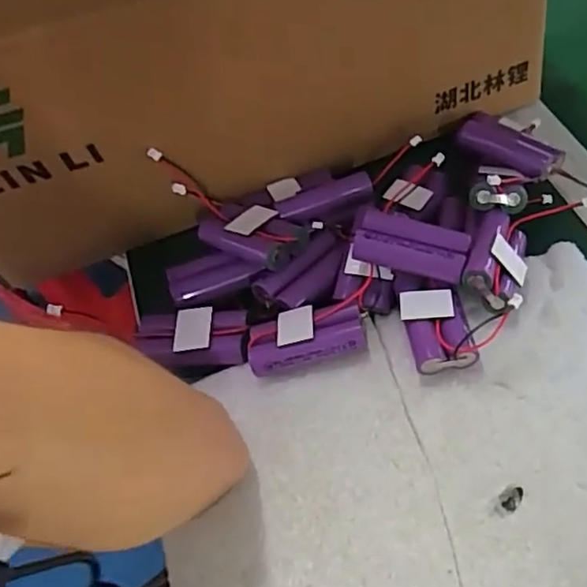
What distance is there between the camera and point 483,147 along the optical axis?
1.362 ft

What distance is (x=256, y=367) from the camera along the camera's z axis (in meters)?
0.362

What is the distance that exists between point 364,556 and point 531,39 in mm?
369

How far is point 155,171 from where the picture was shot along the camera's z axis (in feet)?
1.374

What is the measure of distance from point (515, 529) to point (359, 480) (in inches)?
3.26

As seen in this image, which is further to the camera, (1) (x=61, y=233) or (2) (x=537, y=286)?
(1) (x=61, y=233)

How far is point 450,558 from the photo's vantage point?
278 millimetres

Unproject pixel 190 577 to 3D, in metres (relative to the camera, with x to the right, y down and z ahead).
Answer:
(-0.046, 0.139, 0.310)

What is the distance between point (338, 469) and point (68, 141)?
23.9 centimetres

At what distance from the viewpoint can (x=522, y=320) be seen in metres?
0.346

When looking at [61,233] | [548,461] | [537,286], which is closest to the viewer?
[548,461]

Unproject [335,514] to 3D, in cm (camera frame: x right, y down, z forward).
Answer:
(2.4, 11.2, 30.7)

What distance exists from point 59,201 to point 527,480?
321 mm

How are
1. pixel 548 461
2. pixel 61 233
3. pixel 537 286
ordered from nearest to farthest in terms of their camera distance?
pixel 548 461, pixel 537 286, pixel 61 233

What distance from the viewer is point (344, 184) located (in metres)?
0.425

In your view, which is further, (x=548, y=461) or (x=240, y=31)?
(x=240, y=31)

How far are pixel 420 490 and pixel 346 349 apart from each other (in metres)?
0.090

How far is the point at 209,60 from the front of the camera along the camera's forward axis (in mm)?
376

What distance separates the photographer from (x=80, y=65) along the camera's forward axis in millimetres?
359

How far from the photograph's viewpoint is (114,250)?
1.519ft

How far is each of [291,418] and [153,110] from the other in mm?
196

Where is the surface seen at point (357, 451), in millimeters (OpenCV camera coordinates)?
(36, 85, 322)
